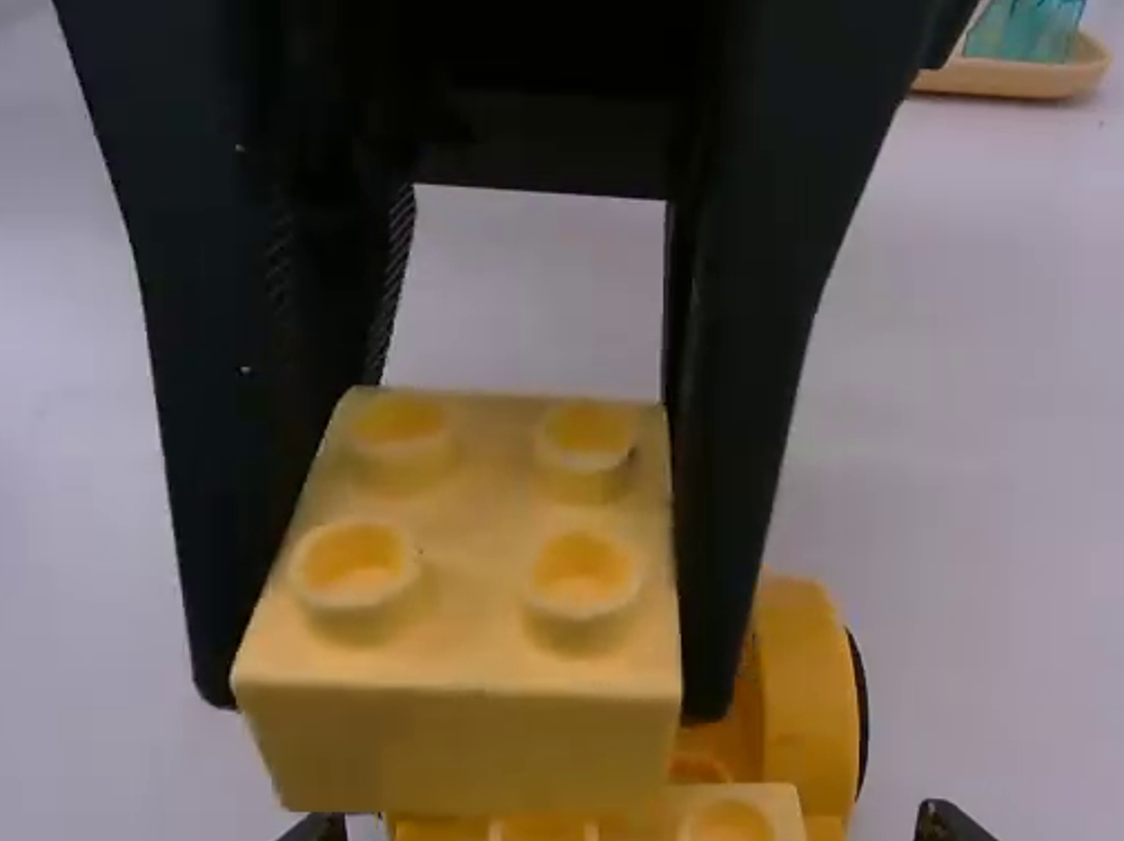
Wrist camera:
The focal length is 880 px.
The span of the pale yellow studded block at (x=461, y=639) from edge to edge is 1.2 in.
